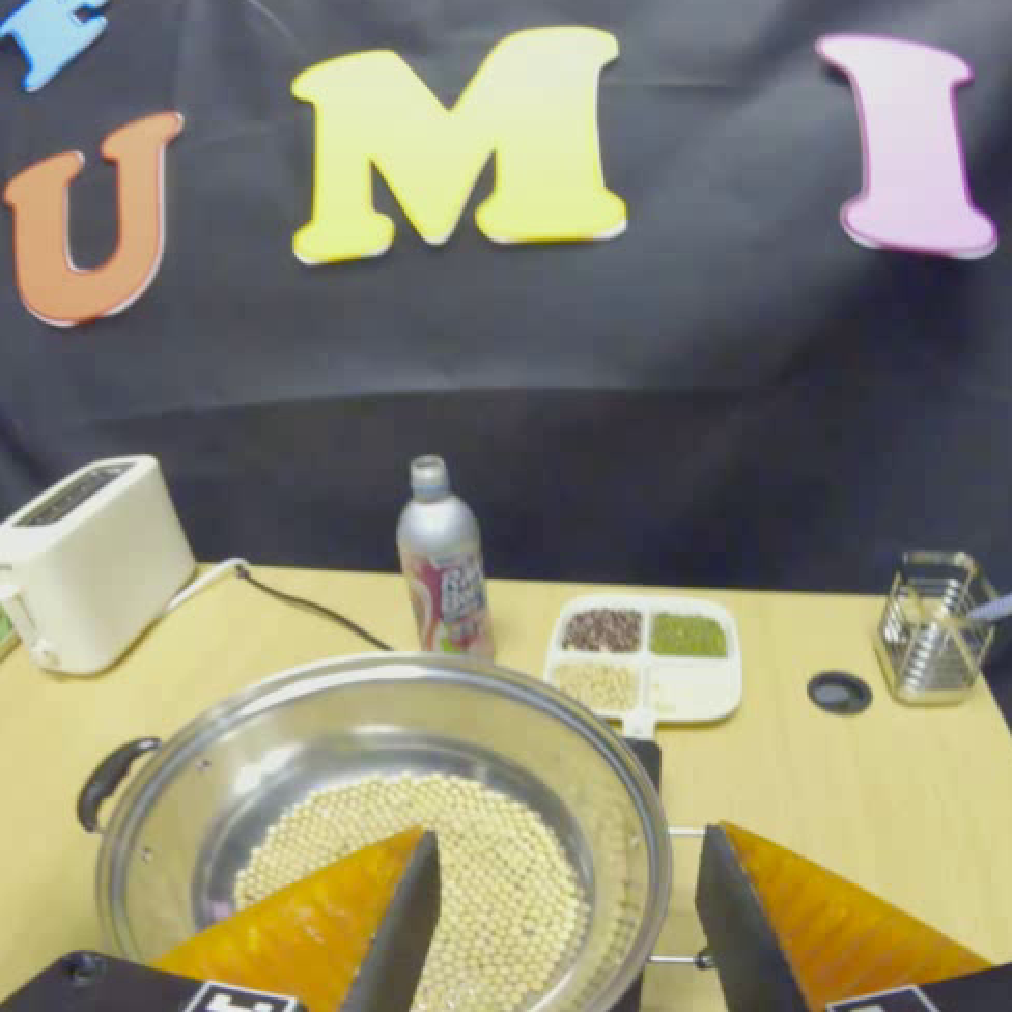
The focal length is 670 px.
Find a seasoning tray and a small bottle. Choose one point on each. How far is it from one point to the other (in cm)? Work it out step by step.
Seasoning tray: at (685, 689), depth ≈ 50.8 cm
Small bottle: at (436, 529), depth ≈ 48.6 cm
Difference across the image ≈ 23.3 cm
Depth difference = 50.8 - 48.6 = 2.2 cm
Total distance = sqrt(difference across the image^2 + depth difference^2) = sqrt(23.3^2 + 2.2^2) = 23.4 cm
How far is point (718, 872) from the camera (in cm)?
13.1
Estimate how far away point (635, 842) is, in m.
0.274
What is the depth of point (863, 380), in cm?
57.8
